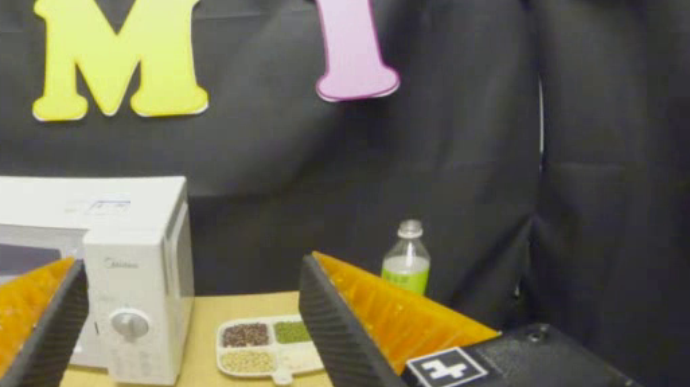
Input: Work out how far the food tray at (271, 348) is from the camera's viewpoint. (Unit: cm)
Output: 59.8 cm.
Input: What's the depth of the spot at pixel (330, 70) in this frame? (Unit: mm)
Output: 809 mm.
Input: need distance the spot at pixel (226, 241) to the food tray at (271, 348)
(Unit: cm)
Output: 30.5 cm.
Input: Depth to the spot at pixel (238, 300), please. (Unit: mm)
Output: 765 mm.
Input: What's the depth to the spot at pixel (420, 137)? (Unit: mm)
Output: 887 mm.
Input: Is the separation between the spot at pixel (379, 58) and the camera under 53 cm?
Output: Nope.
